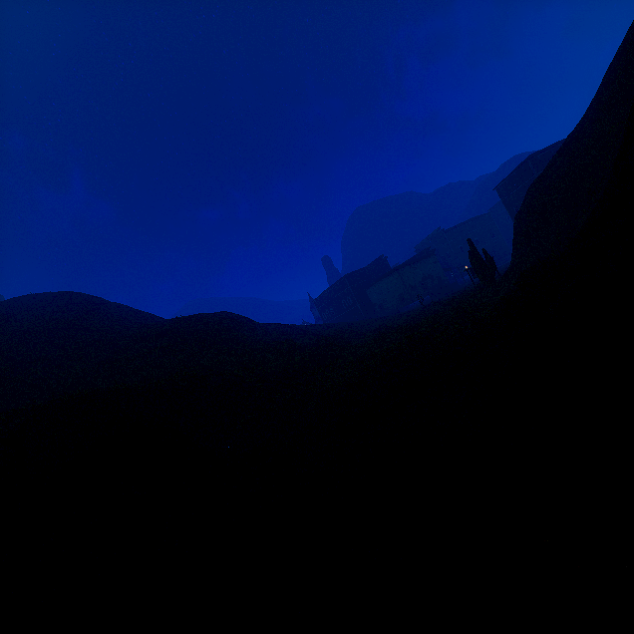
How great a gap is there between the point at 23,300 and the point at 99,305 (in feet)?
32.2

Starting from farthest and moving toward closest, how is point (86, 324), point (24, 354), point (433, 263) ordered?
1. point (433, 263)
2. point (86, 324)
3. point (24, 354)

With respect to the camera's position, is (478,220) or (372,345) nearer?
(372,345)

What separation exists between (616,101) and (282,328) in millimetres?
34434

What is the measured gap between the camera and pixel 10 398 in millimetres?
18404

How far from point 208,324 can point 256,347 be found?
6977 millimetres

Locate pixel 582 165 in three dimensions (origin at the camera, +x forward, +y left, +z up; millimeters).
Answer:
(15689, -13064, 7415)

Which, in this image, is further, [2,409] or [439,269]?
[439,269]

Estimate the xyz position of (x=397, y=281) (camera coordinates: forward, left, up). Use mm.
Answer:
(54871, -13864, 6081)

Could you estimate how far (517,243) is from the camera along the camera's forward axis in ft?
73.4

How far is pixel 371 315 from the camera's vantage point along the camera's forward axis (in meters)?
63.5

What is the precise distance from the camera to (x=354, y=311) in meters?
64.7

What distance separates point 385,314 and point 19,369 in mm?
51309

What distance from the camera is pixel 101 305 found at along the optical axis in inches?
1529

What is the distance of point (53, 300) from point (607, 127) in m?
50.7

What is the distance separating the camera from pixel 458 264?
6812cm

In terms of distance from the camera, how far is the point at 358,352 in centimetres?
2255

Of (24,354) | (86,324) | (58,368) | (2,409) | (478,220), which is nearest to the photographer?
(2,409)

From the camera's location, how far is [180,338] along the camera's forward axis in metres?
26.9

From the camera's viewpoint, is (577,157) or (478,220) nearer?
(577,157)

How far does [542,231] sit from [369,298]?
45.5 meters

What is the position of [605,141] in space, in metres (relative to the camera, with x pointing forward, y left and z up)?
(14.53, -13.14, 8.00)

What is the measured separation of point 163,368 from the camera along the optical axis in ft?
72.4
